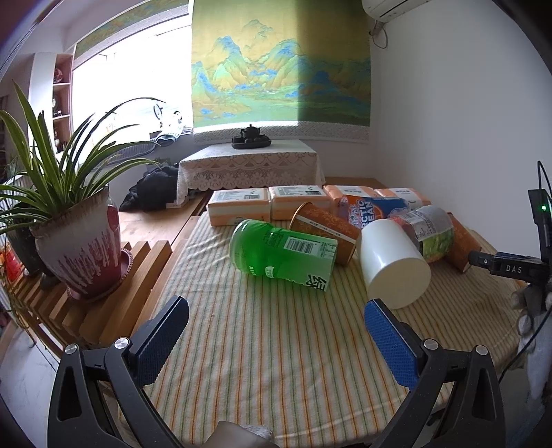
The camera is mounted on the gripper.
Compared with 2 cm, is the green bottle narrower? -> No.
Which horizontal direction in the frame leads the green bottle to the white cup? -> Right.
